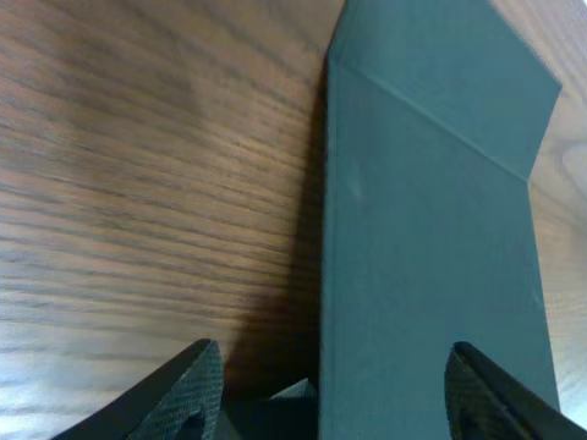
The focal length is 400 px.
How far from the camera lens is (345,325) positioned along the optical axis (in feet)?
0.45

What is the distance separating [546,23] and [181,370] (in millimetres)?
306

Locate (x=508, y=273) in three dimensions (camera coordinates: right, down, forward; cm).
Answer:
(13.1, 3.2, 23.0)

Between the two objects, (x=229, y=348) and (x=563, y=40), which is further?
(x=563, y=40)

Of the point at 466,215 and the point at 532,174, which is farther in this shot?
the point at 532,174

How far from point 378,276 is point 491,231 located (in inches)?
4.41

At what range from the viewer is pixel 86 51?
128 millimetres

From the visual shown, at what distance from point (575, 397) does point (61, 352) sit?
60.4 cm

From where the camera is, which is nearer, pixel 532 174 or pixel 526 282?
pixel 526 282

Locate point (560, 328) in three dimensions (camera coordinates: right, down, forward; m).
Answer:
(0.288, 0.117, 0.399)

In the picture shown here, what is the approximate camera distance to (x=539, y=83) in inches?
10.24

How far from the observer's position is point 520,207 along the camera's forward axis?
26.3cm

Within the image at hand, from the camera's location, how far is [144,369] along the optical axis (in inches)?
6.49

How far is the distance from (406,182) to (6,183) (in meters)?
0.15

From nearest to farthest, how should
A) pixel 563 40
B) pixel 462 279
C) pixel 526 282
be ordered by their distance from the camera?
pixel 462 279
pixel 526 282
pixel 563 40

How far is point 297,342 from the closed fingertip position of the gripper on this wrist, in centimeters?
11.4

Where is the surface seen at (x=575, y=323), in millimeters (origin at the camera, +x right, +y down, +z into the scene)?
(322, 118, 423)

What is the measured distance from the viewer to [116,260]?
0.489ft

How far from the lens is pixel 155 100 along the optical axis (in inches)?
5.59

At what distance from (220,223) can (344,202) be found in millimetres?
52

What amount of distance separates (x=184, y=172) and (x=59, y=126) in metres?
0.04

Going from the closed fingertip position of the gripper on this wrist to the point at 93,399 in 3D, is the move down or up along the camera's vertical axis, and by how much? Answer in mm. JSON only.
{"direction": "down", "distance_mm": 34}

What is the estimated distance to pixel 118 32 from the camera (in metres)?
0.13

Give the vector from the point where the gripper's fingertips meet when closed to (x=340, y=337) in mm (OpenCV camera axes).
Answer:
(8, 7, 41)

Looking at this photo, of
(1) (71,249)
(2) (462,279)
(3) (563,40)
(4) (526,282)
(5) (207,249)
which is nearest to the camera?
(1) (71,249)

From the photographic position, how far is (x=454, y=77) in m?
0.21

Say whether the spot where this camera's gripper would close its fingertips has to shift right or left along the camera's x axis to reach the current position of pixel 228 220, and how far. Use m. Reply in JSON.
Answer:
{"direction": "left", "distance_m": 0.035}
